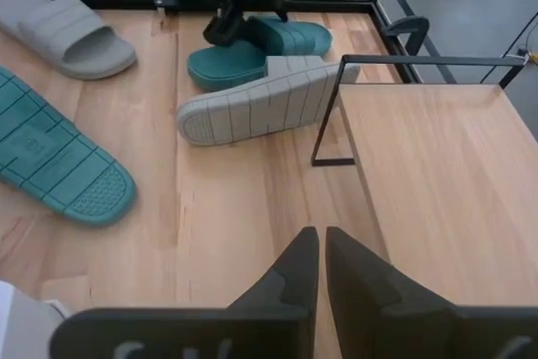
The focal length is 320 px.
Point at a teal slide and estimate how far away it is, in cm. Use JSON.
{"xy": [36, 154], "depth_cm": 35.6}
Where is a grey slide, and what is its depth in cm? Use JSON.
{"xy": [56, 26], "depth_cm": 46.7}
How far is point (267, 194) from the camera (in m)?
0.426
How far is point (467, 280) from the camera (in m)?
0.242
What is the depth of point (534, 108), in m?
1.842
